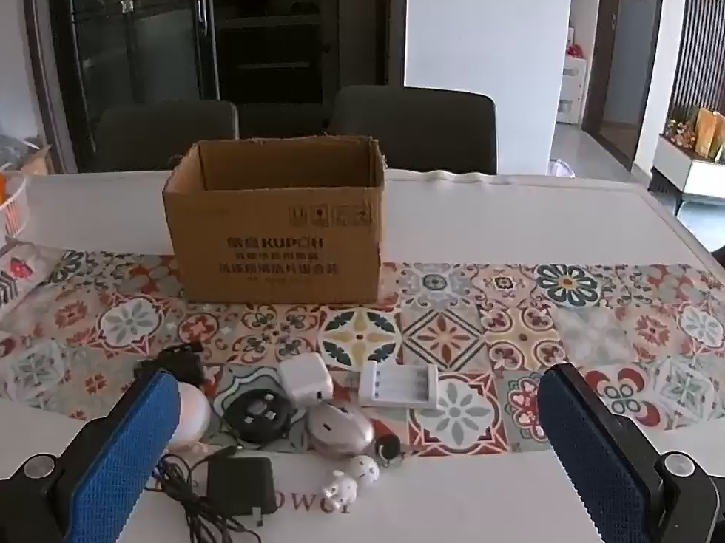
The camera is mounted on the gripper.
Input: If I'm setting the silver mouse down, will it need more room than the cardboard box @ column 269, row 221? Return JSON.
Output: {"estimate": "no"}
Input: Suppose the right arm holds the cardboard box @ column 269, row 221 and the left arm holds the silver mouse, each across its width. Which arm has its fingers closer together, right arm or left arm? Return JSON.
Output: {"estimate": "left arm"}
